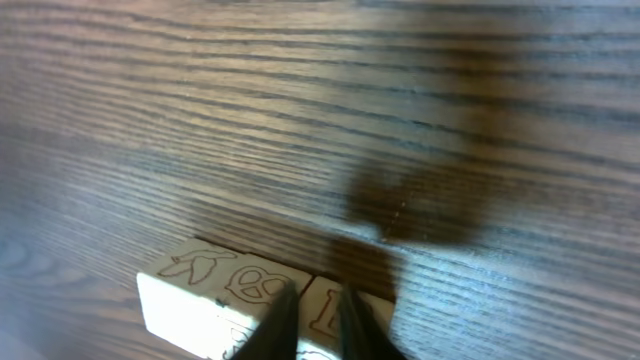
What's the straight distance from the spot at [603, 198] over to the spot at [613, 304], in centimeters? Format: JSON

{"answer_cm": 3.1}

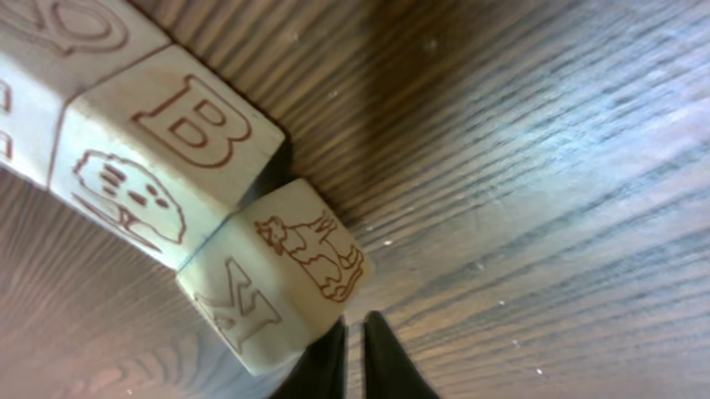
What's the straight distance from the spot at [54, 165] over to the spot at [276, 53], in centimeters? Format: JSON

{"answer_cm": 4.7}

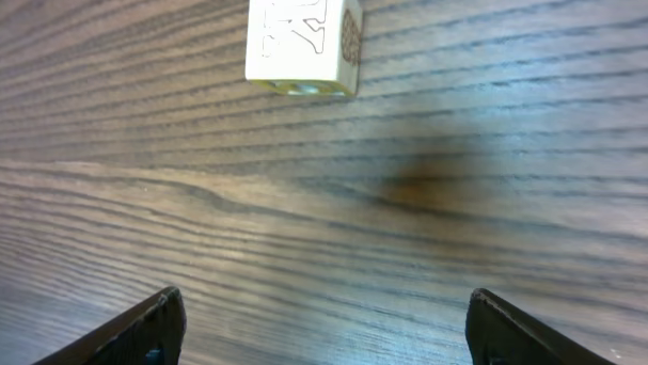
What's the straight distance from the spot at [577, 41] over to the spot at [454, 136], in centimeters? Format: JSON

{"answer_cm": 4.5}

